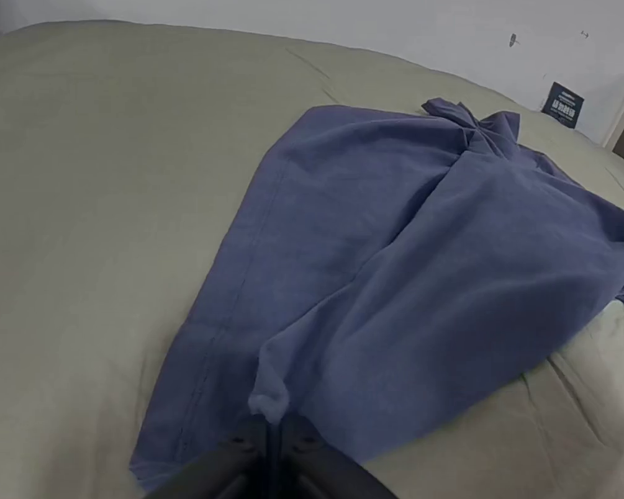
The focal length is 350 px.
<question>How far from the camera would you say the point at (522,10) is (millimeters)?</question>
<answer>About 792 millimeters from the camera.</answer>
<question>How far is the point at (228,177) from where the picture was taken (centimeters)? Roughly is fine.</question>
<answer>I'd say 24 centimeters.</answer>
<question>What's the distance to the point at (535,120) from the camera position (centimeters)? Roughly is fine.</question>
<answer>Depth: 78 centimeters.</answer>
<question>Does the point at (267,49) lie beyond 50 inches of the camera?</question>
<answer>No.</answer>
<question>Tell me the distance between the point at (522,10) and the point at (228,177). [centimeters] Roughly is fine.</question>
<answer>The distance is about 112 centimeters.</answer>
